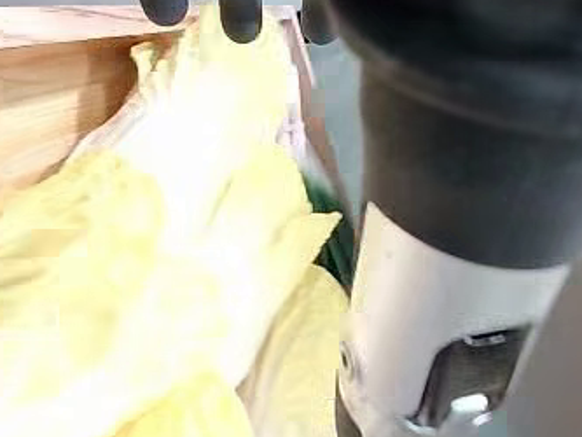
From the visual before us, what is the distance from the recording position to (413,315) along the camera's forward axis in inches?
3.15

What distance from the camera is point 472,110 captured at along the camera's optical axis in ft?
0.188

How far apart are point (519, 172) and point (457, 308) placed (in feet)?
0.078

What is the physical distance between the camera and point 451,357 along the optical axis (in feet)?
0.271

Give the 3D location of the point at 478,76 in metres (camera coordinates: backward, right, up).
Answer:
(-0.055, 0.020, 0.015)

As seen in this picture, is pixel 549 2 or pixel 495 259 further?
pixel 495 259

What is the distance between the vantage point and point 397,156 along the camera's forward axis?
6.7cm

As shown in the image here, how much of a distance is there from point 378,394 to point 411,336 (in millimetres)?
17

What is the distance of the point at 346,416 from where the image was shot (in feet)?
0.344

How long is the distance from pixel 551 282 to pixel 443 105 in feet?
0.109

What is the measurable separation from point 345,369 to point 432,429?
1.8 centimetres

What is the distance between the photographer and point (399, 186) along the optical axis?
7.0 centimetres

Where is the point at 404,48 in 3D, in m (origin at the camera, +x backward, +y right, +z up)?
(-0.056, 0.012, 0.019)

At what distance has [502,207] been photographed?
0.065m

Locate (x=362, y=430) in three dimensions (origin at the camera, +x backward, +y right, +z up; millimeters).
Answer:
(-102, 13, -38)

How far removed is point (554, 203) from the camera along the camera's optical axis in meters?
0.064

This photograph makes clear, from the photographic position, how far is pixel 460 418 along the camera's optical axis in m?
0.092

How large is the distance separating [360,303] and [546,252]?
0.102 feet
